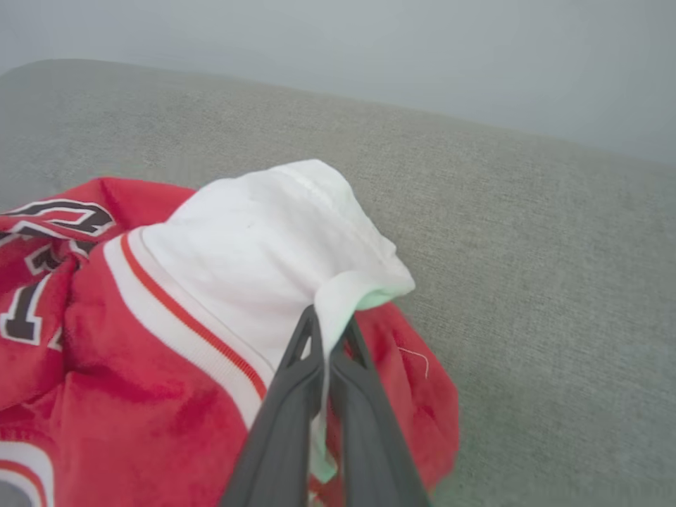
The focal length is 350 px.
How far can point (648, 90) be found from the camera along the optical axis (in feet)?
1.169

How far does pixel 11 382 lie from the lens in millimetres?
118

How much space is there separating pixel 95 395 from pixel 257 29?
49.7 cm

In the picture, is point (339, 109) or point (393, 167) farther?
point (339, 109)

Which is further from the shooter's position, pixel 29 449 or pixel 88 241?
pixel 88 241

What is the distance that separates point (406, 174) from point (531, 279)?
0.108 metres

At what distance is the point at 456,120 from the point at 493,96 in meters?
0.175

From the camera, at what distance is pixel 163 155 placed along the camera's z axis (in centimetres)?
29.0

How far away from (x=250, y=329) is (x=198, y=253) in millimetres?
31

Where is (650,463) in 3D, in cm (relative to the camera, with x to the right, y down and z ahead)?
(14.2, 9.6, 15.7)

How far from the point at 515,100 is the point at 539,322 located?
332mm

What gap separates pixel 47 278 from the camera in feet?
0.447

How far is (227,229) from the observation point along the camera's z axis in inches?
4.56

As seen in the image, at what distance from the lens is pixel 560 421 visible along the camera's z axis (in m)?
0.168

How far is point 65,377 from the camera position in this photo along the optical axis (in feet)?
0.425

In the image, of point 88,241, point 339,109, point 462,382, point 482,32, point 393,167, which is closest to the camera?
point 88,241

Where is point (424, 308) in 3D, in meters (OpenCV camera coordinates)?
(0.048, 0.031, 0.199)

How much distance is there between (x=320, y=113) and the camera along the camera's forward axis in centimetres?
30.8

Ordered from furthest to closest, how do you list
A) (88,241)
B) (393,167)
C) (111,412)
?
(393,167) > (88,241) > (111,412)

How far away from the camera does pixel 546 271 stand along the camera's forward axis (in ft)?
0.683

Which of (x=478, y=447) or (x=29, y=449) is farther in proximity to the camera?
(x=478, y=447)

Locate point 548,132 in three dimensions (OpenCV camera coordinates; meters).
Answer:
(0.259, -0.149, 0.437)
